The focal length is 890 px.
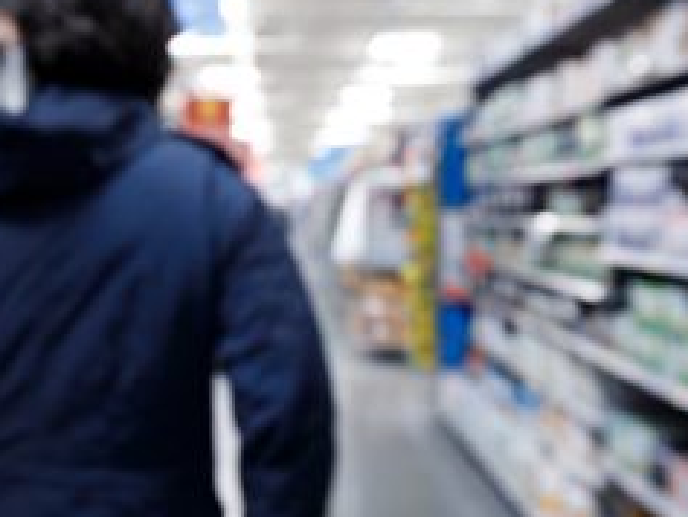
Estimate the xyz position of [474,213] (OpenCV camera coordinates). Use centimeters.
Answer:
(94, -36, 684)

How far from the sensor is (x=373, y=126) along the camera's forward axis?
2843 cm

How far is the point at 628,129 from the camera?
11.8ft

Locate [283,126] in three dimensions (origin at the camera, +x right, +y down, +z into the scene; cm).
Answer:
(-217, -450, 2981)

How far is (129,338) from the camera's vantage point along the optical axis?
1281 mm

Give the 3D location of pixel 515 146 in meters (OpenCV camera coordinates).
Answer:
(1.05, -0.73, 5.79)

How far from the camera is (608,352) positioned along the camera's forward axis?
3870 millimetres

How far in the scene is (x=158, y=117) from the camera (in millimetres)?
1445

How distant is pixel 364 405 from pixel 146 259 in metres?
7.01

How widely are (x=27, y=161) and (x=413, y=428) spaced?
624cm

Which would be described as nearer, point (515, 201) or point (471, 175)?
point (515, 201)

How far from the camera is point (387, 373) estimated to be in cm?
1026

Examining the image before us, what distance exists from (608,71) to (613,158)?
0.43 metres

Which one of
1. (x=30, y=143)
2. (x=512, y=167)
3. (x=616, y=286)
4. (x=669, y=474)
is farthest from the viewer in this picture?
(x=512, y=167)

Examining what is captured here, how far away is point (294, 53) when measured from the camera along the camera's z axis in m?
17.4

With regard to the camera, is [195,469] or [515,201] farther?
[515,201]

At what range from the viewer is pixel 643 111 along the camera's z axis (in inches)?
136

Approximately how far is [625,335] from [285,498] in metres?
2.63

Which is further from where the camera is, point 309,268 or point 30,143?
point 309,268

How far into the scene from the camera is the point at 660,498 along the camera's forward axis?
10.9 ft

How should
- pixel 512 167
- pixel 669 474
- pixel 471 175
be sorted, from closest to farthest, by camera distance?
pixel 669 474, pixel 512 167, pixel 471 175

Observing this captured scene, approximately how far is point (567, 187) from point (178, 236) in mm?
3791

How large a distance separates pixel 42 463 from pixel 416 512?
157 inches
